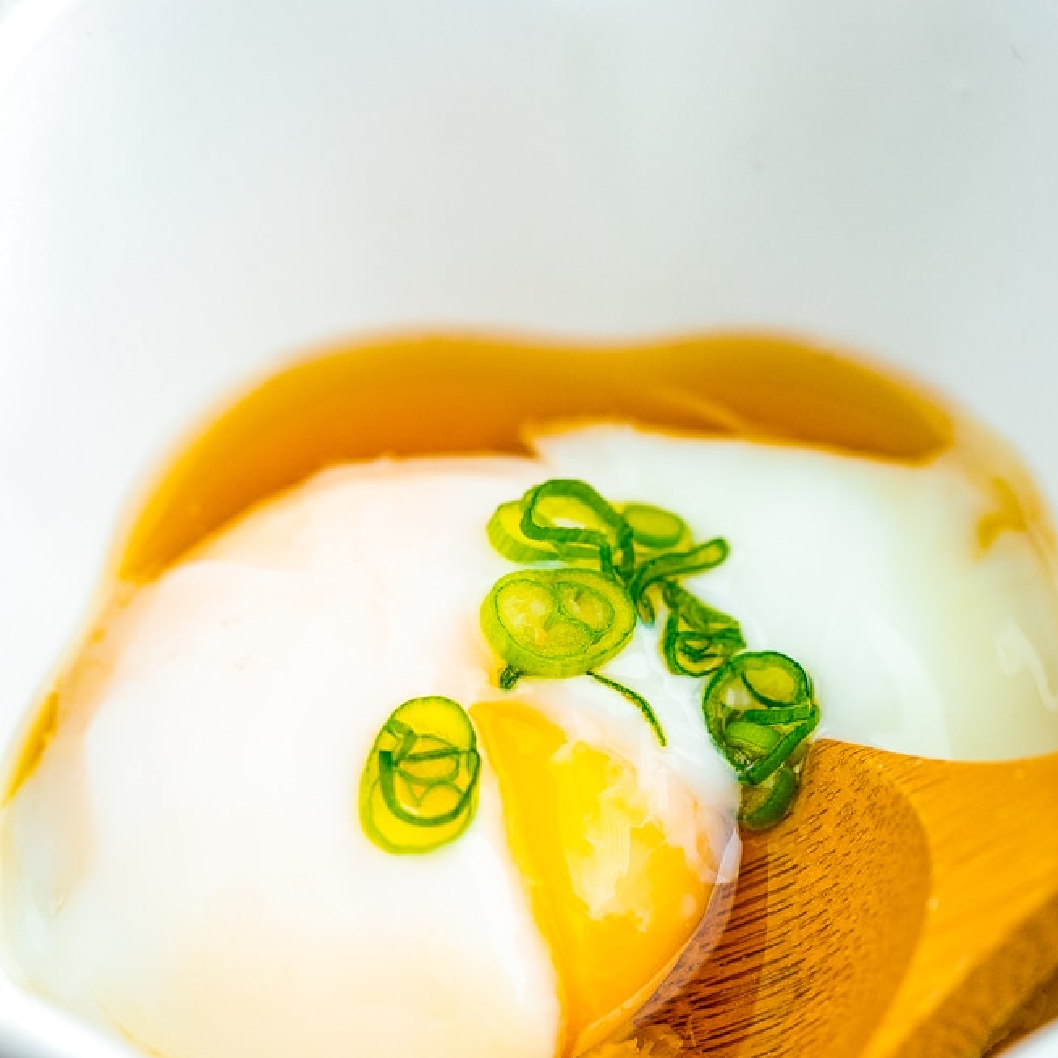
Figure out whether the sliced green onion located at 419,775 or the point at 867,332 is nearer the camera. sliced green onion located at 419,775
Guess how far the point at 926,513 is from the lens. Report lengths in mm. 217
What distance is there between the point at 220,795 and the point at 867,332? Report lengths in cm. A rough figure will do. 7
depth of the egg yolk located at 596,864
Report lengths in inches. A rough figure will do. 8
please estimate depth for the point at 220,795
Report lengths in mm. 193
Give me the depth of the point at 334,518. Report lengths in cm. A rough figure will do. 21
